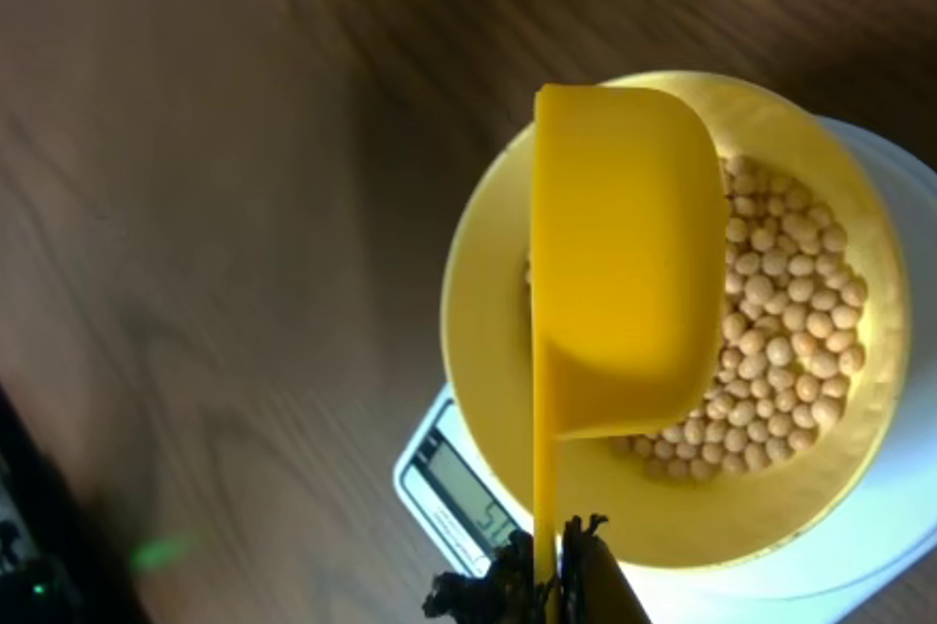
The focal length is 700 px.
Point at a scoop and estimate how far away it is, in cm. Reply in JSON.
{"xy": [628, 199], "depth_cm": 10.0}
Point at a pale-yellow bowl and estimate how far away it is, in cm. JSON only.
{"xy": [684, 524], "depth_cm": 18.3}
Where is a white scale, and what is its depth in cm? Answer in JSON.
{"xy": [741, 614], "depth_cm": 21.9}
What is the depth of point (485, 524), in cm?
27.7
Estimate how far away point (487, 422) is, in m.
0.198
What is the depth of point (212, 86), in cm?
37.0
